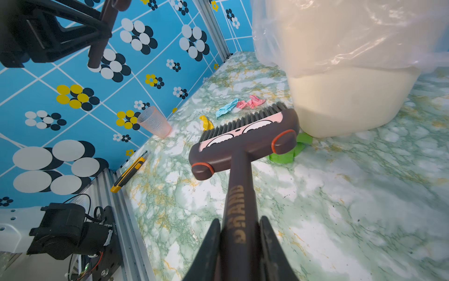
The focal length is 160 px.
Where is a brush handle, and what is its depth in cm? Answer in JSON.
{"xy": [240, 232], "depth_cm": 8.0}
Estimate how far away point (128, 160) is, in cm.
61.0
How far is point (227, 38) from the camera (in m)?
0.756
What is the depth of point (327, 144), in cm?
33.2
